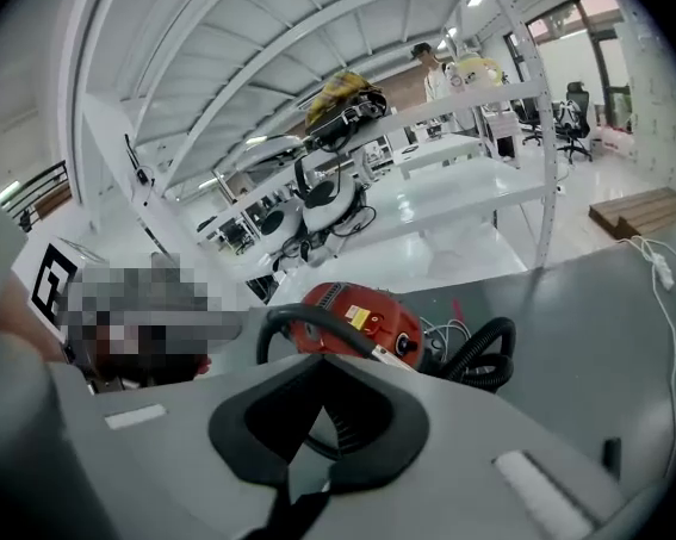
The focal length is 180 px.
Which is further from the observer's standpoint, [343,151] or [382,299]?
[343,151]

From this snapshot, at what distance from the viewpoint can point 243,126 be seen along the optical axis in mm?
882

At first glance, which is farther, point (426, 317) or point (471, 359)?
point (426, 317)

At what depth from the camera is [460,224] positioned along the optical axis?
1.232 meters

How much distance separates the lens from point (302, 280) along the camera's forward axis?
1.730 m

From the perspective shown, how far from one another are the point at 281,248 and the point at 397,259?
82.5 centimetres

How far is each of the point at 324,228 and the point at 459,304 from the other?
0.690 metres

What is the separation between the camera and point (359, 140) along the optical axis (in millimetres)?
512

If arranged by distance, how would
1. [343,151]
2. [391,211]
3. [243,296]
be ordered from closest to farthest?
[343,151] < [391,211] < [243,296]

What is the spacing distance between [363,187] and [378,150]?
14.309 feet

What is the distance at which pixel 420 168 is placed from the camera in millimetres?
1086

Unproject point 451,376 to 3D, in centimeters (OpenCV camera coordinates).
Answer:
(21.3, 19.7, 28.3)

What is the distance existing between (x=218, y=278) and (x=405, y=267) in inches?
55.20

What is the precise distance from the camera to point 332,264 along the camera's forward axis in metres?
1.710

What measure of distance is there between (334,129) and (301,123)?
14.485 feet

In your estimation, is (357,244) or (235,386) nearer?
(235,386)

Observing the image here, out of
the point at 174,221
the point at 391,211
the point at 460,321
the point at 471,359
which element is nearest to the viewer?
the point at 471,359

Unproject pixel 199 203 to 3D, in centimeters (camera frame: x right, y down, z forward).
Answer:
(-411.9, -199.3, 432.1)

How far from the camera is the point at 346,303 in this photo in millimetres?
406

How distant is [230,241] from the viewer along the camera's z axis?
14.626 ft

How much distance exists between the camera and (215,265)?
1222 mm

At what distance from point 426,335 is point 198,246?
1528mm

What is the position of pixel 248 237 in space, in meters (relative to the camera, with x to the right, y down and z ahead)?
(-2.509, -0.900, 4.660)
